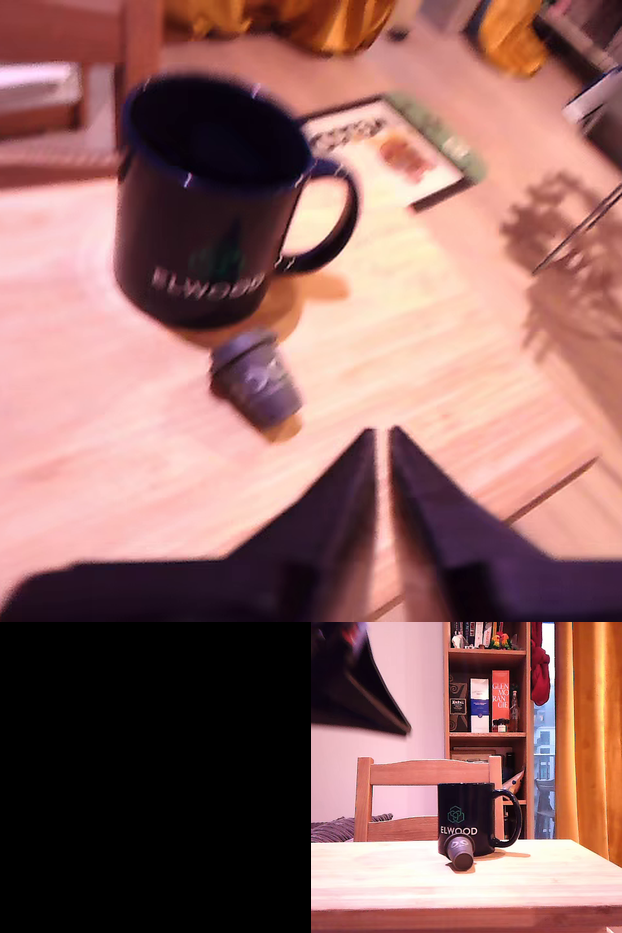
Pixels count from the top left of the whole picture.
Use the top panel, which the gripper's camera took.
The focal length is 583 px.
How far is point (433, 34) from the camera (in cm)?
221.3
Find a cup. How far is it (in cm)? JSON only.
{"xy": [211, 194], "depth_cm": 22.9}
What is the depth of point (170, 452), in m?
0.256
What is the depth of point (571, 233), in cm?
175.1
